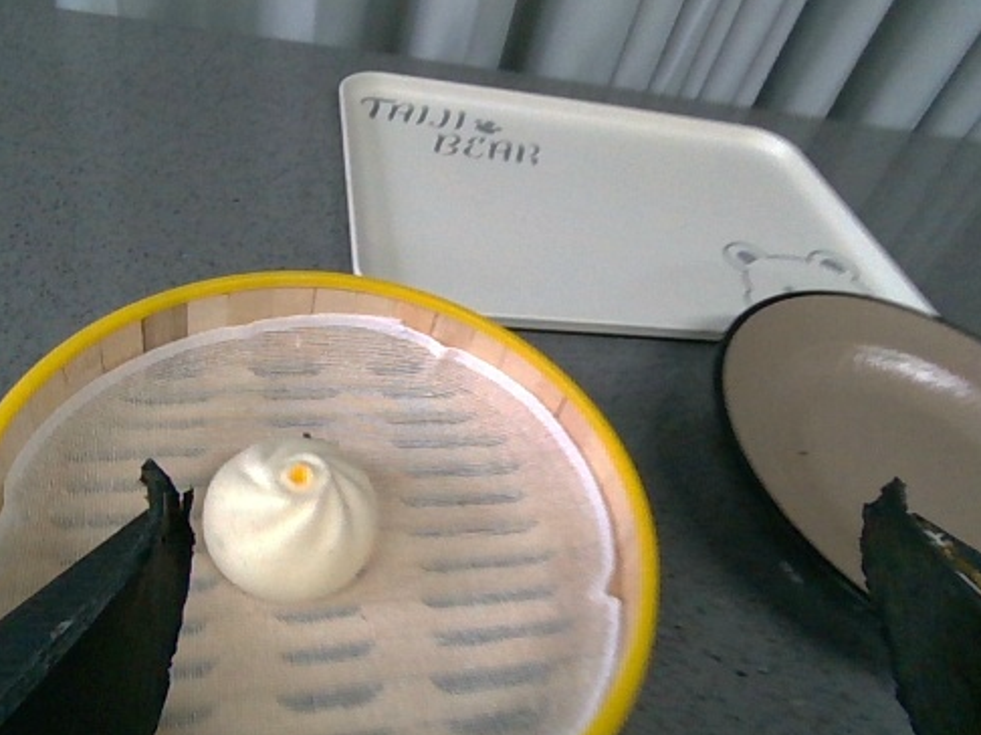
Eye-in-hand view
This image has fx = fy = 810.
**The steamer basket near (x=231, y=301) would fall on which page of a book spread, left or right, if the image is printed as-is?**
left

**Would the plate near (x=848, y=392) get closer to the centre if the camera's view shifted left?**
no

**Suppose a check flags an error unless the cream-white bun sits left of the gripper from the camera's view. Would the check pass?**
yes

